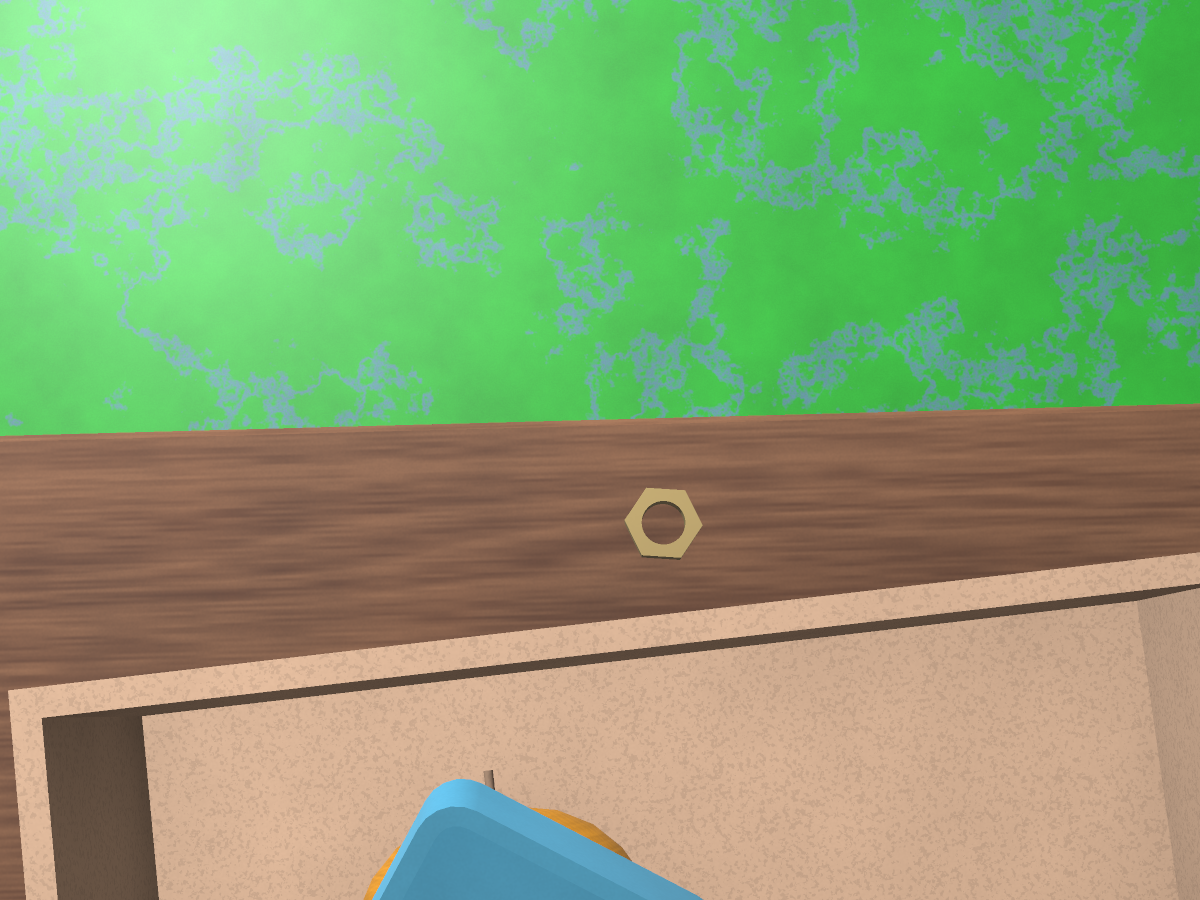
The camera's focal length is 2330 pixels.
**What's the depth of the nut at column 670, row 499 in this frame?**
26.0 in

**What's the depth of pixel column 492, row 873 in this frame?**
22.4 in

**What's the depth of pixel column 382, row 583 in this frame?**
26.4 in

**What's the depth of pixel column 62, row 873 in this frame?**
21.6 in

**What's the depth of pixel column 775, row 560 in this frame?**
26.4 in

